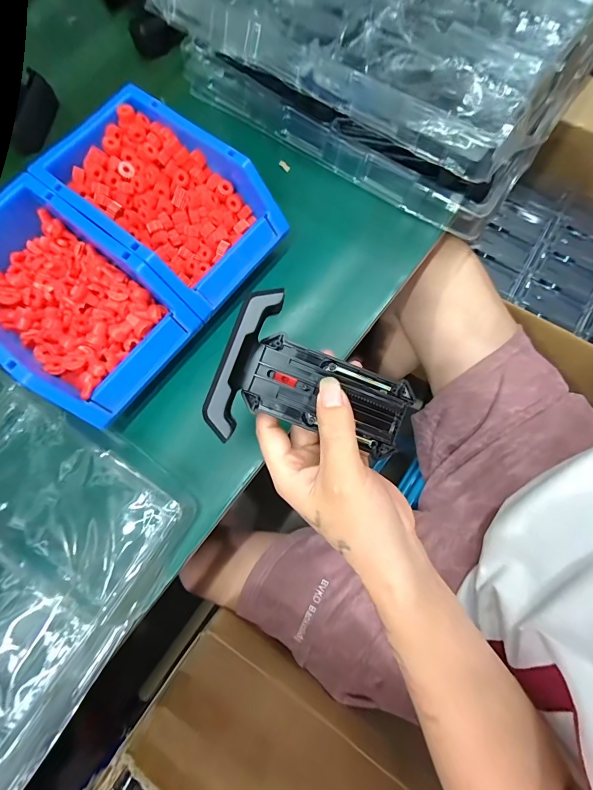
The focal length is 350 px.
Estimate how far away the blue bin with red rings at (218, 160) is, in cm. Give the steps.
Edge pixels: (85, 122), (256, 268)
True size ≈ 20.6 cm
Size in the image = sqrt((256 - 85)^2 + (268 - 122)^2) = 225 px
Depth = focal length * true size / size in the image = 350 * 20.6 / 225 = 32.0 cm
